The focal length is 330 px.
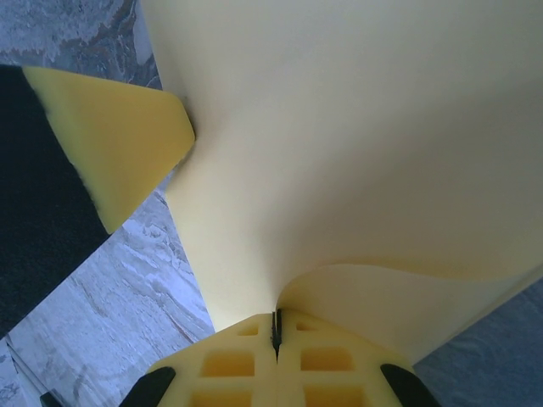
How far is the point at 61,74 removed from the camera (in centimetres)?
6.4

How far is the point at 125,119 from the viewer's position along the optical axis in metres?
0.07

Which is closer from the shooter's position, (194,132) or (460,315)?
(460,315)

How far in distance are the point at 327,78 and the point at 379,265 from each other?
41mm

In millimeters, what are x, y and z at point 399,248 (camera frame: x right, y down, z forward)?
(26, 9, 68)

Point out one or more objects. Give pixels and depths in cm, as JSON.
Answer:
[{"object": "sheet", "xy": [356, 127], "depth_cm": 6.7}]

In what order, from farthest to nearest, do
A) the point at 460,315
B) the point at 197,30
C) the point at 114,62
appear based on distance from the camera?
1. the point at 114,62
2. the point at 197,30
3. the point at 460,315

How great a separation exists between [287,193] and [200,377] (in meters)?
0.04

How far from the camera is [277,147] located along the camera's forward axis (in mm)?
81

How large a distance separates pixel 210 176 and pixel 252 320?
4.3cm

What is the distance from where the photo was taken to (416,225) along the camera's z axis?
0.06m

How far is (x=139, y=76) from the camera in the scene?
0.11m

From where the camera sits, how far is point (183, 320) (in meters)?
0.14

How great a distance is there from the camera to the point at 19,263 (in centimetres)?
6.2

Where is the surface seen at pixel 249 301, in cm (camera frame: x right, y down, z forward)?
(-0.7, 3.1, 10.4)

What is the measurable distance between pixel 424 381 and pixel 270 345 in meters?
0.04

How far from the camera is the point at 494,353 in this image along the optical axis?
0.201 feet

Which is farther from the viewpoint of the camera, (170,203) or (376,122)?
(170,203)
